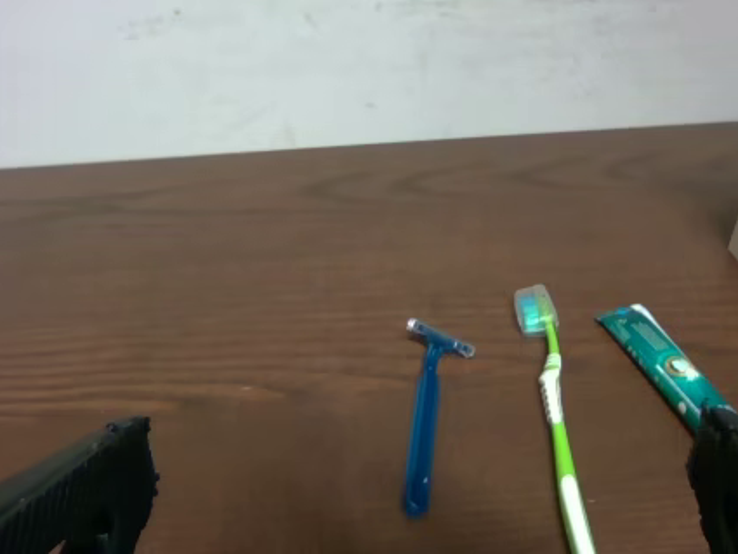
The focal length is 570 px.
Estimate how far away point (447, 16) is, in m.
0.547
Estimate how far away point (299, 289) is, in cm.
40.7
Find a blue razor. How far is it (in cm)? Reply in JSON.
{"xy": [443, 344], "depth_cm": 34.9}
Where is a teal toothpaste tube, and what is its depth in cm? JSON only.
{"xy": [690, 395], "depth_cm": 29.5}
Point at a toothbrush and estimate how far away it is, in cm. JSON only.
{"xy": [535, 311], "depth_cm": 35.9}
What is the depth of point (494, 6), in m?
0.545
